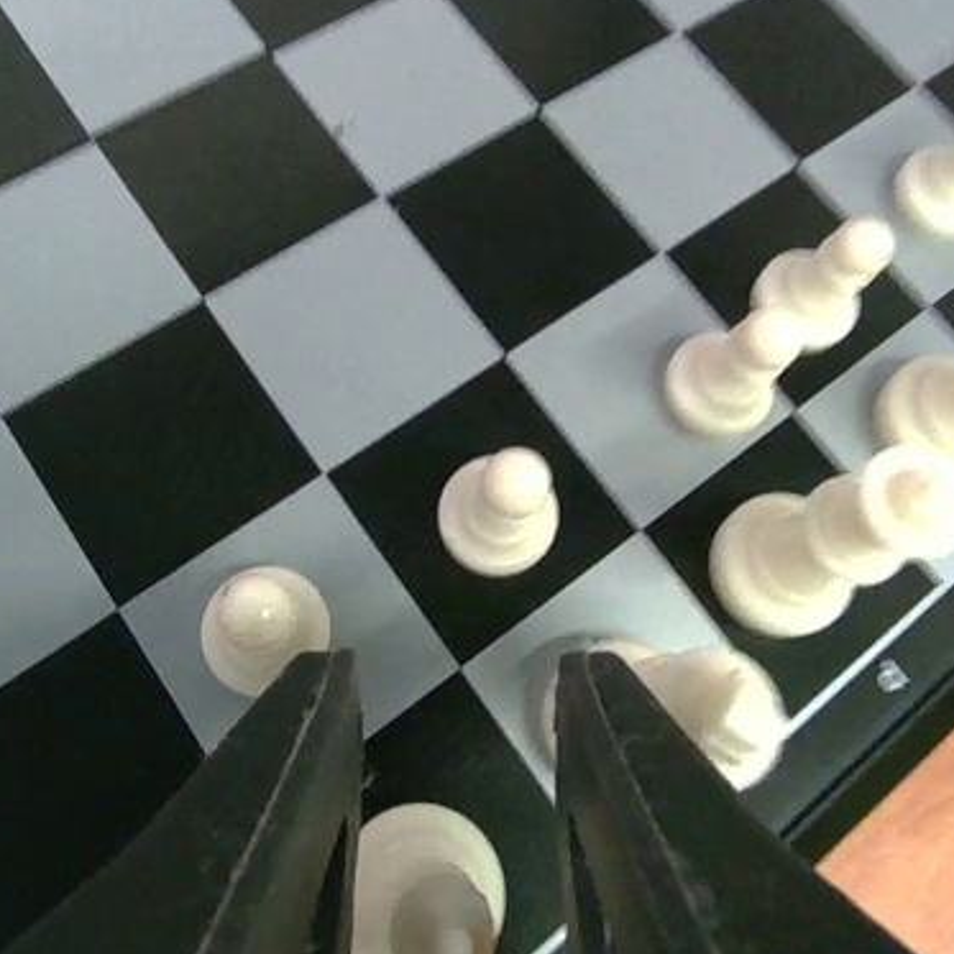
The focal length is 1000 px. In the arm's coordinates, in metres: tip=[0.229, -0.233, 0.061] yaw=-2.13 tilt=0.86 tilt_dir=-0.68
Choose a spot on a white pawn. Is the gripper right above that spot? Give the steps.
White pawn: pixel (267, 617)
Going straight down, the gripper lands at: (423, 735)
Gap right in the picture ≈ -0.020 m
Gap up in the picture ≈ 0.011 m
Picture right, in the arm's axes = (cos(yaw), sin(yaw)) = (cos(-2.13), sin(-2.13)) = (-0.531, -0.848)
Picture up, in the arm's axes = (-sin(yaw), cos(yaw)) = (0.848, -0.531)
Move = gap right × picture right + gap up × picture up = -0.020 × (-0.531, -0.848) + 0.011 × (0.848, -0.531) = (0.020, 0.011) m
Goal = tip + move = (0.229, -0.233) + (0.020, 0.011) = (0.249, -0.222) m
Length of the move = √(0.020² + 0.011²) = 0.023 m
Lined up (within 0.02 m)? 0.023 ≥ 0.02, so no
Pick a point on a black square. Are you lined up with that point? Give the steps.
Black square: pixel (29, 791)
Going straight down, the gripper lands at: (423, 735)
Gap right in the picture ≈ -0.047 m
Gap up in the picture ≈ -0.007 m
Picture right, in the arm's axes = (cos(yaw), sin(yaw)) = (cos(-2.13), sin(-2.13)) = (-0.531, -0.848)
Picture up, in the arm's axes = (-sin(yaw), cos(yaw)) = (0.848, -0.531)
Move = gap right × picture right + gap up × picture up = -0.047 × (-0.531, -0.848) + (-0.007) × (0.848, -0.531) = (0.019, 0.044) m
Goal = tip + move = (0.229, -0.233) + (0.019, 0.044) = (0.248, -0.189) m
Length of the move = √(0.019² + 0.044²) = 0.048 m
Lined up (within 0.02 m)? 0.048 ≥ 0.02, so no
